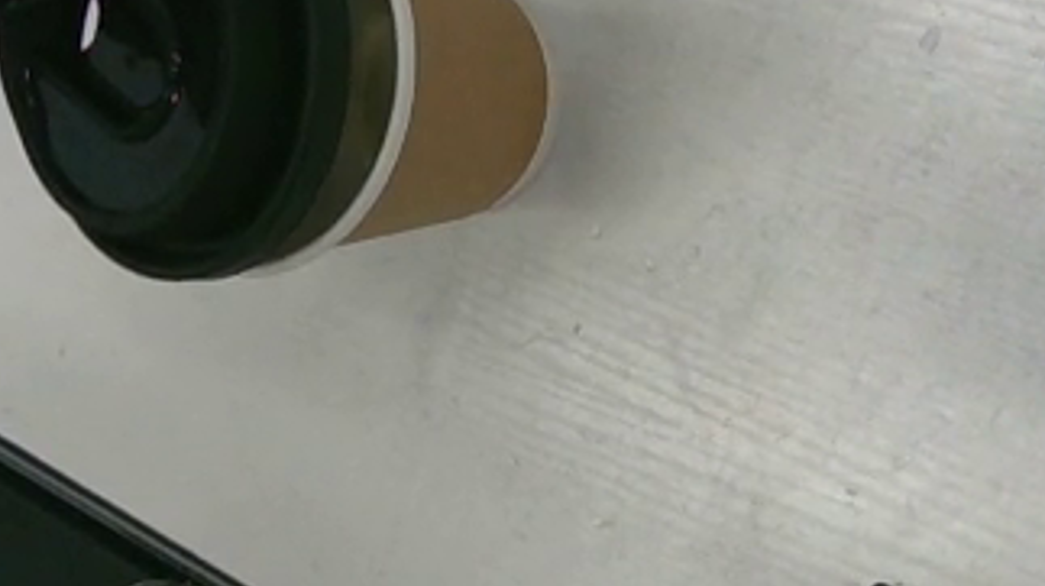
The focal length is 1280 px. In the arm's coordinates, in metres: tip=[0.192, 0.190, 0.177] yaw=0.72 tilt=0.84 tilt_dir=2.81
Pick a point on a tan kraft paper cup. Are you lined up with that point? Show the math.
Tan kraft paper cup: pixel (473, 114)
Spot straight below the gripper: (882, 360)
Offset right in the picture ~ -0.084 m
Offset up in the picture ~ 0.056 m
Picture right, in the arm's axes = (cos(yaw), sin(yaw)) = (cos(0.72), sin(0.72)) = (0.752, 0.659)
Picture up, in the arm's axes = (-sin(yaw), cos(yaw)) = (-0.659, 0.752)
Move = offset right * picture right + offset up * picture up = -0.084 * (0.752, 0.659) + 0.056 * (-0.659, 0.752) = (-0.100, -0.013) m
Target = tip + move = (0.192, 0.190) + (-0.100, -0.013) = (0.092, 0.177) m
Length of the move = sqrt((-0.100)**2 + (-0.013)**2) = 0.101 m
Lined up (within 0.02 m)? 0.101 >= 0.02, so no
